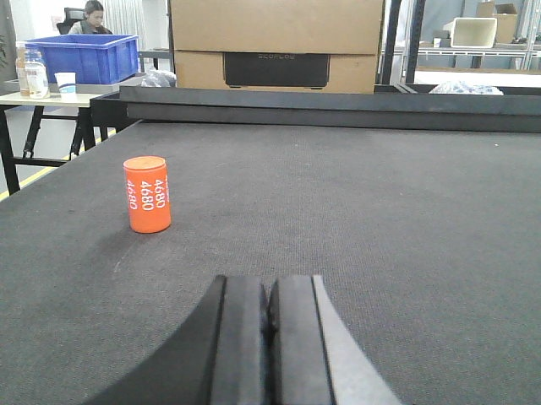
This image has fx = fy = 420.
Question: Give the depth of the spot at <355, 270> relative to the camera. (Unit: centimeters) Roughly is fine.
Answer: 42 centimeters

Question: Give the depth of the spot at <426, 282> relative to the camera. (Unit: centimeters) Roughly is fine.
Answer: 40 centimeters

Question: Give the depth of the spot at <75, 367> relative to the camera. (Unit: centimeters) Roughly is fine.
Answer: 29 centimeters

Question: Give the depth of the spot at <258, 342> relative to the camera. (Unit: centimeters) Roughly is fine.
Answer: 8 centimeters

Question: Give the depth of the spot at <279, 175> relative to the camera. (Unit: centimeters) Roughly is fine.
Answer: 67 centimeters

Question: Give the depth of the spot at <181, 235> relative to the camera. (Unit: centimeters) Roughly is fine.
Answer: 47 centimeters

